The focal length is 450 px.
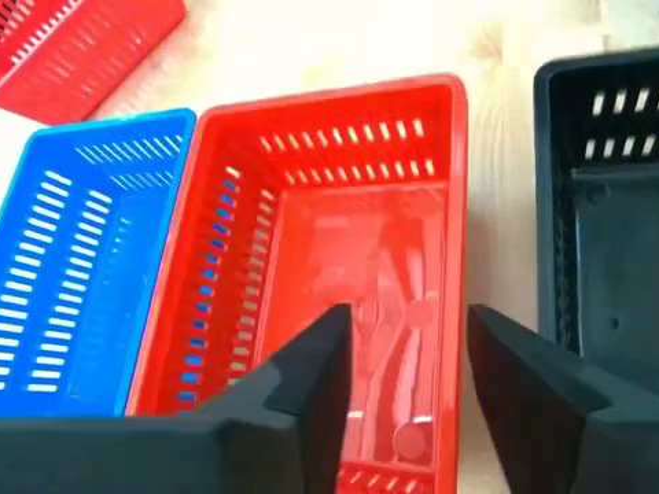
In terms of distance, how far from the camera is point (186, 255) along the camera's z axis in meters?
0.178

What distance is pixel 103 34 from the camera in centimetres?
30.2

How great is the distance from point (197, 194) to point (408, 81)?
94 mm

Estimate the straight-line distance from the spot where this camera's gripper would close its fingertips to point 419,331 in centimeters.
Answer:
8.2

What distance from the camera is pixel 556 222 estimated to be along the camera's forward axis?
13.5 cm

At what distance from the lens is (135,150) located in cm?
24.5

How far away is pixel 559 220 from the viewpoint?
0.456ft

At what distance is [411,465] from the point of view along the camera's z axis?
16.8 cm

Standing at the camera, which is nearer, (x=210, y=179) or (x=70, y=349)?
(x=210, y=179)

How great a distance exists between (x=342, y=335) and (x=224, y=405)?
1.21 inches

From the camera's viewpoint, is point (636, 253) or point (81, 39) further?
point (81, 39)

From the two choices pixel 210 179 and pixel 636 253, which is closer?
pixel 636 253

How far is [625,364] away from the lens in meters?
0.151

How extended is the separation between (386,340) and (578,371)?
0.126 m

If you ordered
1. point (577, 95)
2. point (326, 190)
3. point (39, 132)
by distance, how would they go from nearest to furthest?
1. point (577, 95)
2. point (326, 190)
3. point (39, 132)

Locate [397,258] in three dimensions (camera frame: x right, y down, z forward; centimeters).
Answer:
(3.1, 0.5, 20.0)

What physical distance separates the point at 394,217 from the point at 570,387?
0.491ft

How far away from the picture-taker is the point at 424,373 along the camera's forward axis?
179 millimetres

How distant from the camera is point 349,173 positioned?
0.686 feet

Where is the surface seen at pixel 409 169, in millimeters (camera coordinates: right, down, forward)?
(36, -35, 198)

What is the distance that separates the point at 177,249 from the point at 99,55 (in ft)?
0.683

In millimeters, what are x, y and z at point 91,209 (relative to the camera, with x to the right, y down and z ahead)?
(-141, -22, 277)

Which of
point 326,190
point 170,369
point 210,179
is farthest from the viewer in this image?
point 326,190

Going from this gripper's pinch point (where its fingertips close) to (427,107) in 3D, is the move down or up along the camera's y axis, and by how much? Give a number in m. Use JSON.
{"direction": "up", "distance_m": 0.072}

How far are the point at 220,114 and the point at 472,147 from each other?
116 mm

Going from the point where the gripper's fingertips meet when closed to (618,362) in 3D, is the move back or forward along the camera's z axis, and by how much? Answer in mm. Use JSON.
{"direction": "forward", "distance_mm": 44}

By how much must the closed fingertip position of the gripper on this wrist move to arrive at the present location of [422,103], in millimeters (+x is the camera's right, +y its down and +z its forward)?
(14, -73, 55)
